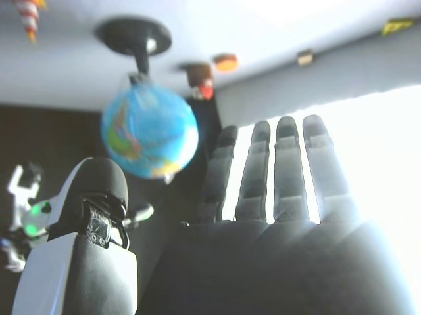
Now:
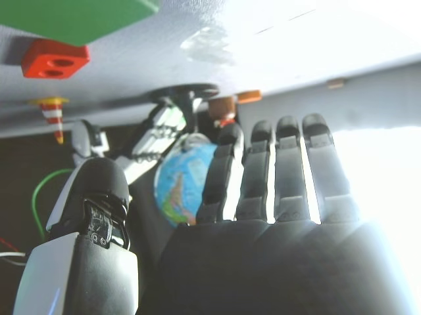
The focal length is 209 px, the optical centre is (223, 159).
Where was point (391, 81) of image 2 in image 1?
[351, 55]
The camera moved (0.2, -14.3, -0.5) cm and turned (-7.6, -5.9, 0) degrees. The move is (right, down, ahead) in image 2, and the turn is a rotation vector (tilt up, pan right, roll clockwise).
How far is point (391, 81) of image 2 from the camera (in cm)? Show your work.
In image 1: (351, 55)
Lens distortion: too large to triangulate
Estimated depth: about 40.8 cm
